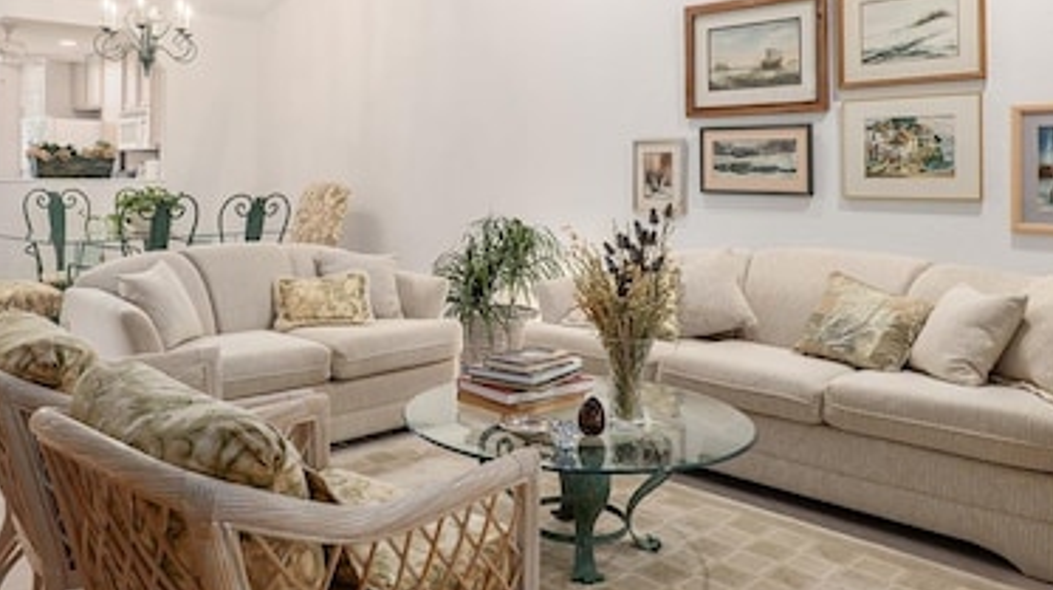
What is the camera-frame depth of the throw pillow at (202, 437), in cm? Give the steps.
Edge pixels: (73, 388), (310, 495)
True size across the line of sight ≈ 43.8 cm
Apparent size = √((310 - 73)² + (495 - 388)²) = 260 px
Focal length ≈ 910 px
Distance from the camera = focal length × true size / apparent size = 910 × 43.8 / 260 = 153.3 cm
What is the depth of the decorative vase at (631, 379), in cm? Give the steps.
Edge pixels: (625, 337), (636, 420)
True size across the line of sight ≈ 26.6 cm
Apparent size = √((636 - 625)² + (420 - 337)²) = 84 px
Distance from the camera = focal length × true size / apparent size = 910 × 26.6 / 84 = 288.2 cm
